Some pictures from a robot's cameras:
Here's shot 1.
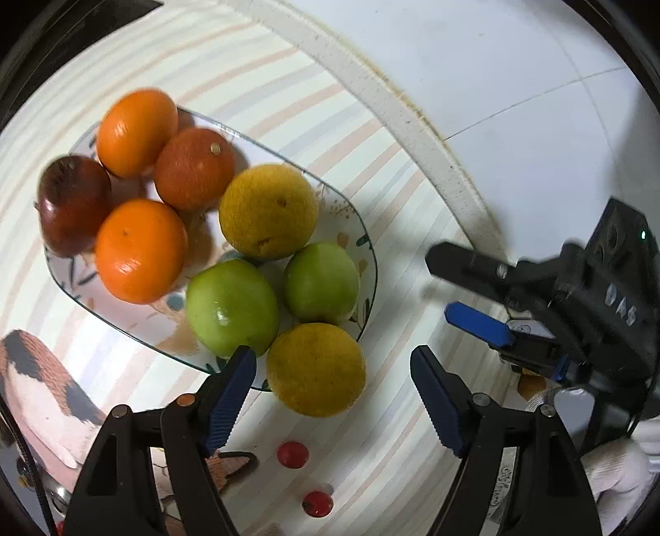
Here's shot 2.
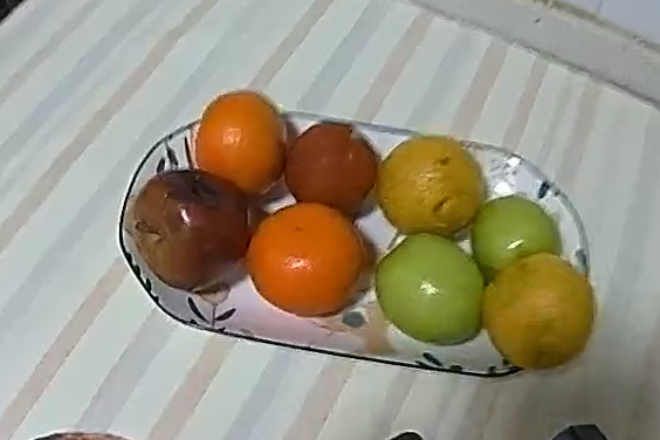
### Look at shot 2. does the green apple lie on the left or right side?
Right

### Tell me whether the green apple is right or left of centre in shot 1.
Left

